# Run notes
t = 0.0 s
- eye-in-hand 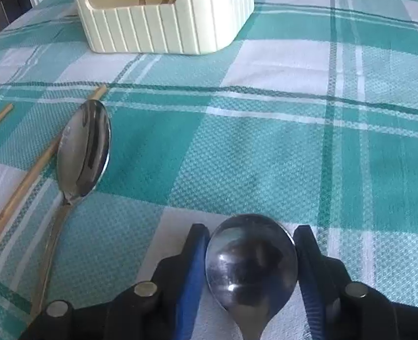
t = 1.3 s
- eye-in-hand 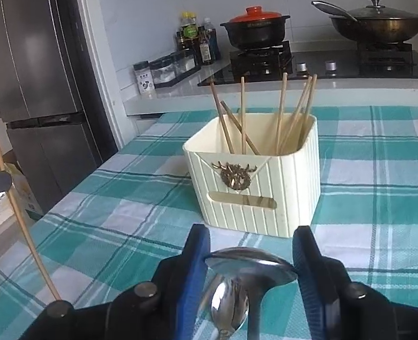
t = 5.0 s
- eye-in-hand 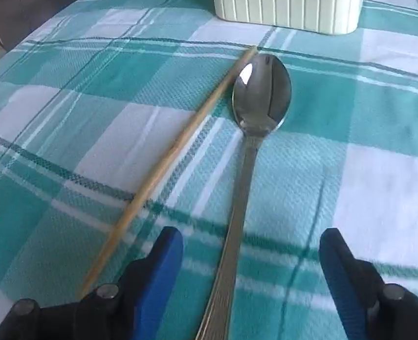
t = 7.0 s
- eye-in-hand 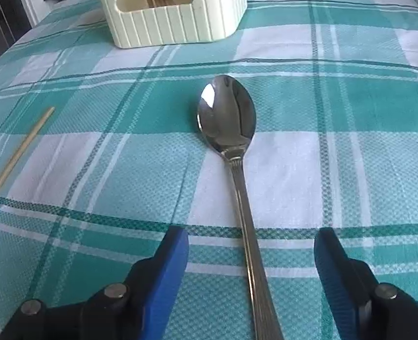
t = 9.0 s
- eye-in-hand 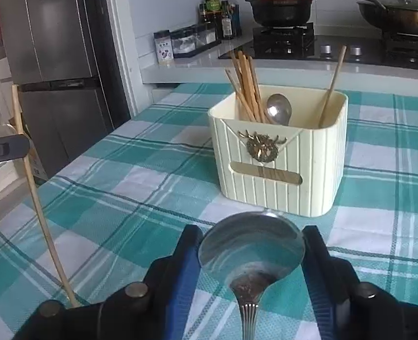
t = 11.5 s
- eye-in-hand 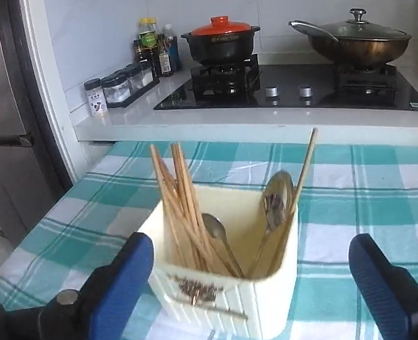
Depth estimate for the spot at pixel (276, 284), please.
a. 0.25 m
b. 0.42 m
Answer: a
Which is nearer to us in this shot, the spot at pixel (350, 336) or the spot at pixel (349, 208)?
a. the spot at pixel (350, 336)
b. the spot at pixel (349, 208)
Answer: a
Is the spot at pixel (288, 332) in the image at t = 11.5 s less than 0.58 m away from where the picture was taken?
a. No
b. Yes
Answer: b
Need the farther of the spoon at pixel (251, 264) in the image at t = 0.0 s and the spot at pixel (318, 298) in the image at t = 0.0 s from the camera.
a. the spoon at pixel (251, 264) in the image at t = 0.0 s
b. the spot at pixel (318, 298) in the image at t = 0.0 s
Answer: a
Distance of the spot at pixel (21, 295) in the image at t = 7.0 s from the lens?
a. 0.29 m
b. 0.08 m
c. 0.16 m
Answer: c
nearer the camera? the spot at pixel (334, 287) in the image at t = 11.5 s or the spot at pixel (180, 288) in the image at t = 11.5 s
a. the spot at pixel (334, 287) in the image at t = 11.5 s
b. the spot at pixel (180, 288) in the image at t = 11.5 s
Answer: b
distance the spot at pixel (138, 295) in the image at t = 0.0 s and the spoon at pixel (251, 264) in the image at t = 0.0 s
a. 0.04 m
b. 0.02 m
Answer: a
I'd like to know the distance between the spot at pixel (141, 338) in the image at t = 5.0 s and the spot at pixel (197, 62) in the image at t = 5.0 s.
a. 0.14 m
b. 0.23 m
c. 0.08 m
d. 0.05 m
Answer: b
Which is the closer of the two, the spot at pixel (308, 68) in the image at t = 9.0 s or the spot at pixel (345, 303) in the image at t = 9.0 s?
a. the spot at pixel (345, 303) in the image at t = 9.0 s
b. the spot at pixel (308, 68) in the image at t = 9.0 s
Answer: a
